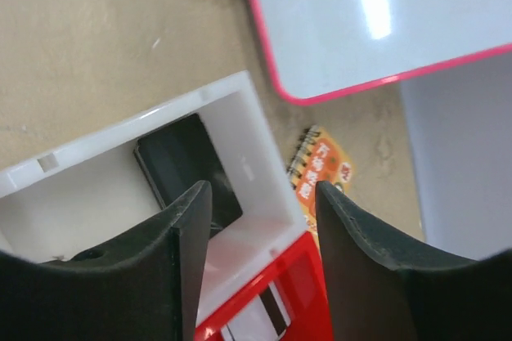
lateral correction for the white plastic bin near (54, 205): left
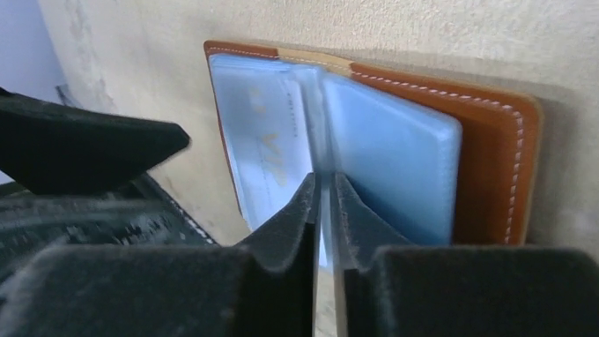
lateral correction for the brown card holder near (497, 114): right
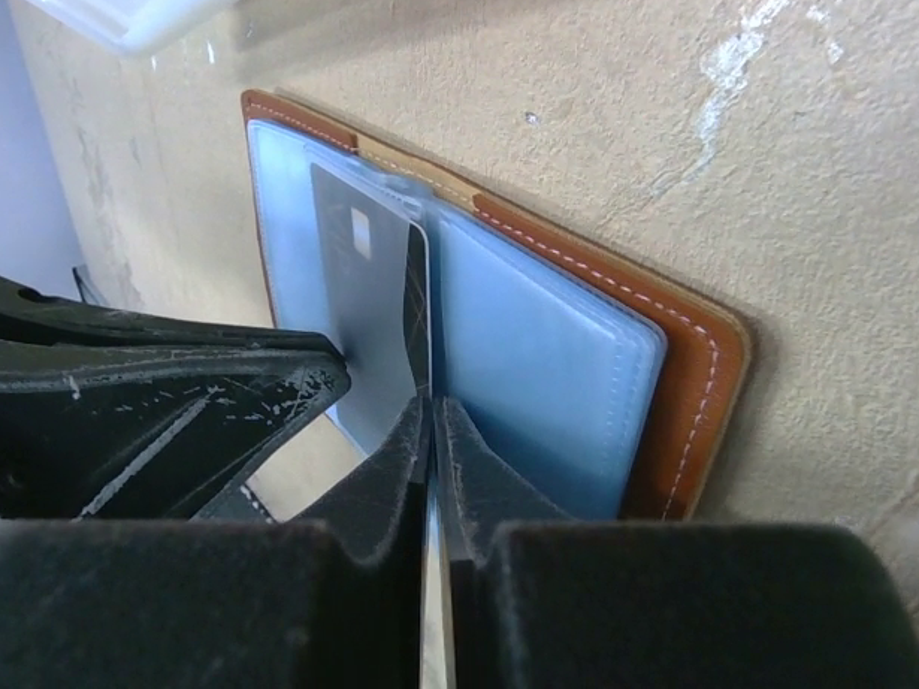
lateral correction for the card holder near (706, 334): right
